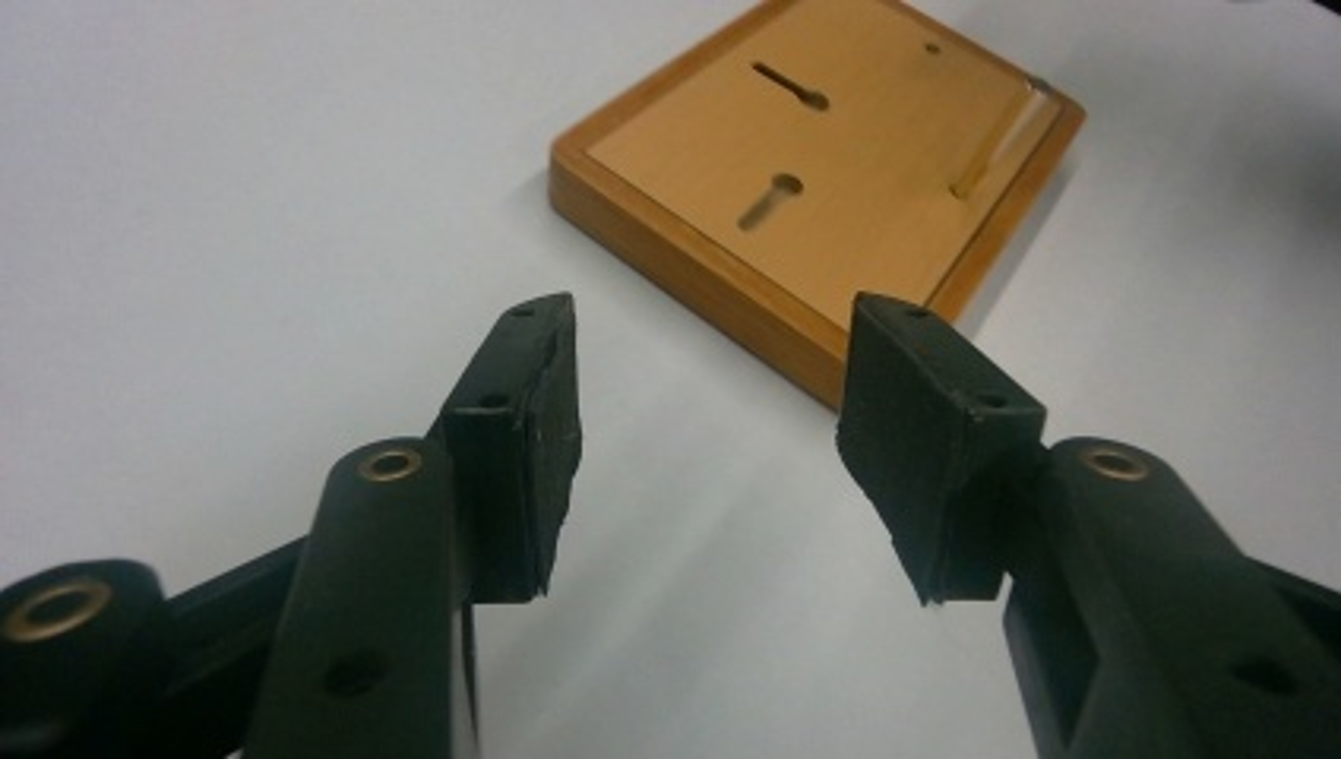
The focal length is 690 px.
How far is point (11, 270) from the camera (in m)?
0.17
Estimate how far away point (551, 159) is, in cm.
20.0
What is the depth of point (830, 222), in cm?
20.4
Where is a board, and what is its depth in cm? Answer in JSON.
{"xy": [823, 175], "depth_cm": 21.5}
